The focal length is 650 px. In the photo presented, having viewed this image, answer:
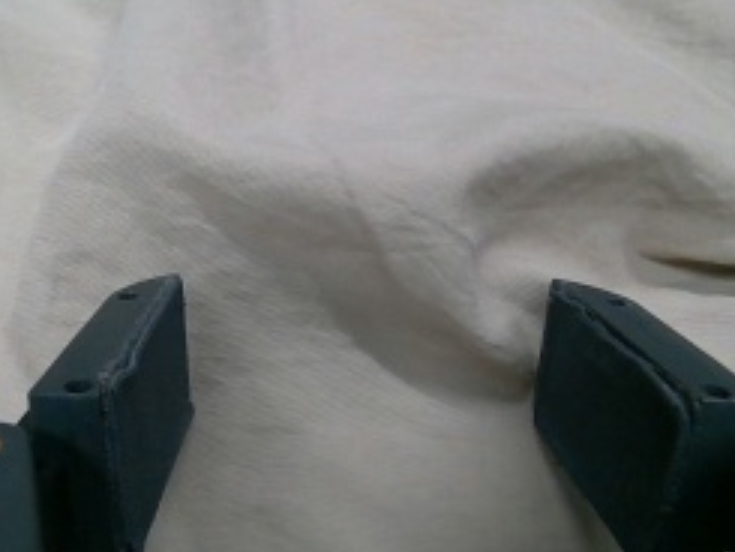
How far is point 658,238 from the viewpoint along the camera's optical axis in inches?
5.72

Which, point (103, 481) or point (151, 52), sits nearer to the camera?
point (103, 481)

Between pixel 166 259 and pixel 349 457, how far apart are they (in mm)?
54

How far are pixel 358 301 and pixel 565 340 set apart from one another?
0.140 feet

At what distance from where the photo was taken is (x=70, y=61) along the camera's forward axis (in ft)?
0.563

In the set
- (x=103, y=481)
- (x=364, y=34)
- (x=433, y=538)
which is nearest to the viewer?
(x=103, y=481)

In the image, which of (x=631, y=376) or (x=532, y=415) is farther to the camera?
(x=532, y=415)

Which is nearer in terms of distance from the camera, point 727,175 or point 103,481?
point 103,481

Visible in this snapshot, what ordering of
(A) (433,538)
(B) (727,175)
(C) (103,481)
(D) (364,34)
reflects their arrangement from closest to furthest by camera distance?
(C) (103,481) < (A) (433,538) < (B) (727,175) < (D) (364,34)

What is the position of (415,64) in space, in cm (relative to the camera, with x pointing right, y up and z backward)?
(1.1, 5.2, -16.6)

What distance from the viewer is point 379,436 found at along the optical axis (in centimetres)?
11.8

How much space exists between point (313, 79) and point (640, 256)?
0.282 feet

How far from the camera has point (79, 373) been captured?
0.237ft

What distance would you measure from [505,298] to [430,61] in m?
0.069

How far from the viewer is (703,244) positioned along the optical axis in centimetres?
14.4

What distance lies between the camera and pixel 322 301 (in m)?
0.130

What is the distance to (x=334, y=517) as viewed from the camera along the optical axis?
4.24 inches

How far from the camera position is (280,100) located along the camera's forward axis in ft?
0.506

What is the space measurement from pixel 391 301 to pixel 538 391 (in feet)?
0.102

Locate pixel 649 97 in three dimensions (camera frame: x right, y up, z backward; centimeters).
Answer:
(6.6, 4.2, -16.1)

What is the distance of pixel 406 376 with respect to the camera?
12.8 centimetres

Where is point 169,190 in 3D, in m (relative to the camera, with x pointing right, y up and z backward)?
(-0.041, 0.017, -0.131)

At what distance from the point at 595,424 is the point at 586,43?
0.117 metres
